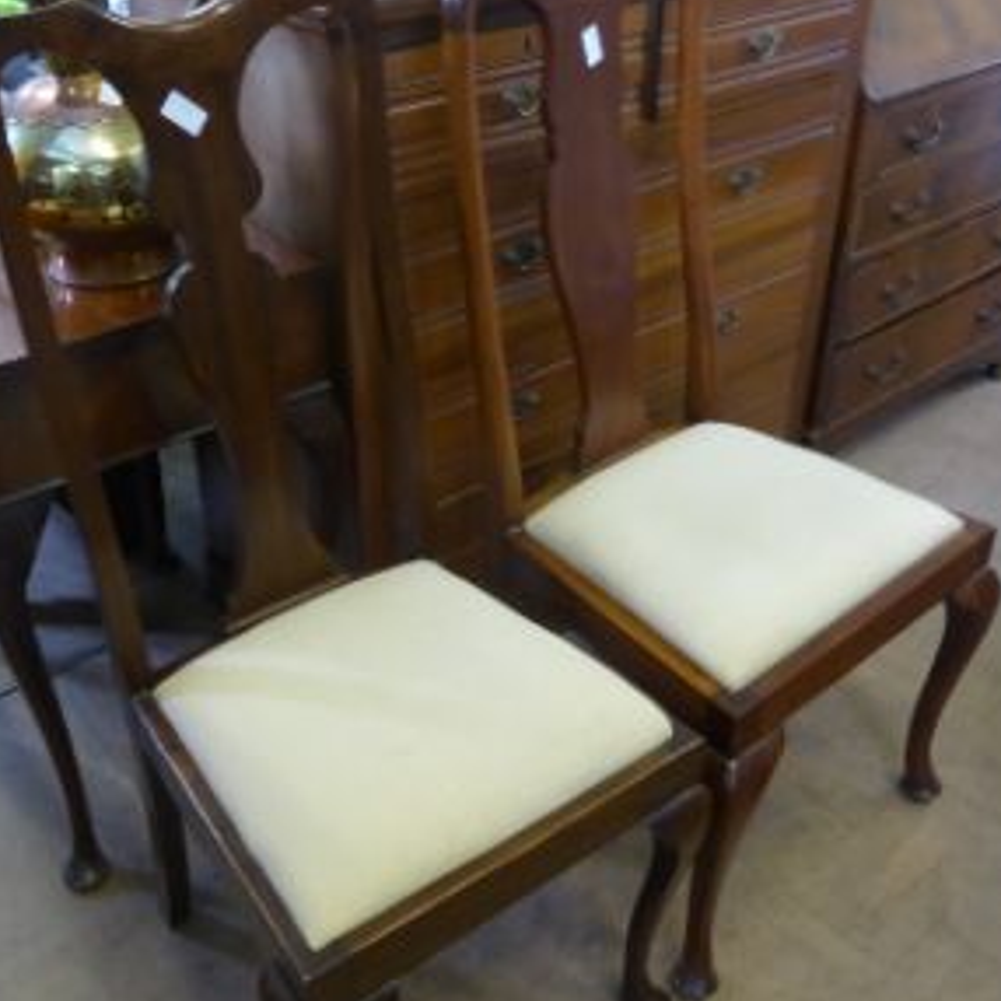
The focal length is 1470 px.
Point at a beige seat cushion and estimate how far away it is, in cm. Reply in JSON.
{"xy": [397, 736], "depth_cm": 130.8}
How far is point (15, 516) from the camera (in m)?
1.455
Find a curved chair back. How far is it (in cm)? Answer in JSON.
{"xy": [208, 260], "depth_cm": 134.0}
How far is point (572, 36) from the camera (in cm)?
146.1
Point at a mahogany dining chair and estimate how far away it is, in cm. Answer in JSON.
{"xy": [316, 656], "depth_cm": 140.0}
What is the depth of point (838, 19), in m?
1.923
